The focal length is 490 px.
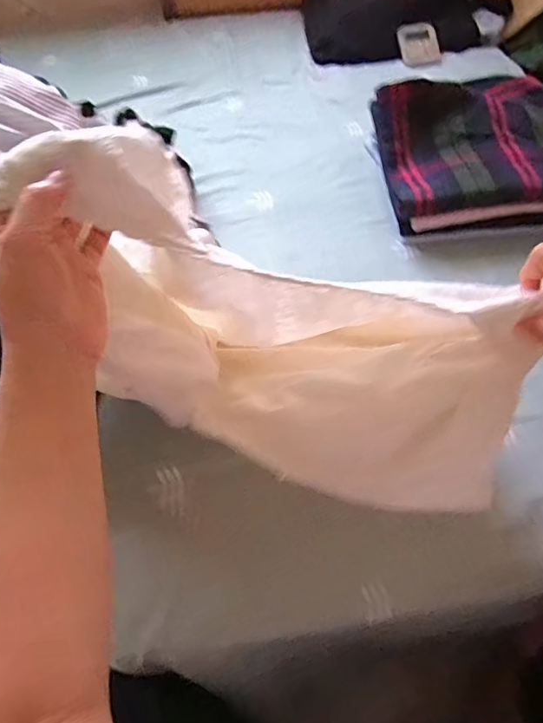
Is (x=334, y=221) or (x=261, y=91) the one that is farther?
(x=261, y=91)

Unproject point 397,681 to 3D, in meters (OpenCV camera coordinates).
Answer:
(0.209, 0.531, 0.787)

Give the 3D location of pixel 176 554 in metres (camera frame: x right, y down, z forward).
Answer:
(-0.103, 0.209, 0.522)

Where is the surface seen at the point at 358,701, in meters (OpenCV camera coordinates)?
(0.142, 0.554, 0.771)

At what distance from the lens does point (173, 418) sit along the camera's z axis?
0.411 meters

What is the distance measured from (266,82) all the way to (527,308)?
883mm

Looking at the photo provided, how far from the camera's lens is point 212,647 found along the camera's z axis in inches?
19.19

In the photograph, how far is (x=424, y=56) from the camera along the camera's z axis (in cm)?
105.6

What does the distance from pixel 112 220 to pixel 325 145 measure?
2.144ft

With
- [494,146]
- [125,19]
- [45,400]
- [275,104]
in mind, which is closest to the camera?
[45,400]

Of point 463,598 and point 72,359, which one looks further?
point 463,598

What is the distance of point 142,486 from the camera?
537 millimetres

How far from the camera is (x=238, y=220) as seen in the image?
786 millimetres

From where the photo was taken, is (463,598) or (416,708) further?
(416,708)

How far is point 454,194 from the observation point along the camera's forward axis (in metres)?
0.703

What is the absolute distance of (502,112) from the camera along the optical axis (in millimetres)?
777

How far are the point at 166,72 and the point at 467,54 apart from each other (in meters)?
0.659

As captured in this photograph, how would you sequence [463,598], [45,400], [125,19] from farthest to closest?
1. [125,19]
2. [463,598]
3. [45,400]

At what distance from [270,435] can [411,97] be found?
636 mm

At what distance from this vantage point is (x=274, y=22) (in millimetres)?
1207

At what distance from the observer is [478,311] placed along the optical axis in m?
0.363

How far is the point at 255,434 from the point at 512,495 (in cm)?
31.2

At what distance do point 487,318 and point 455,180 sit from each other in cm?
43.2
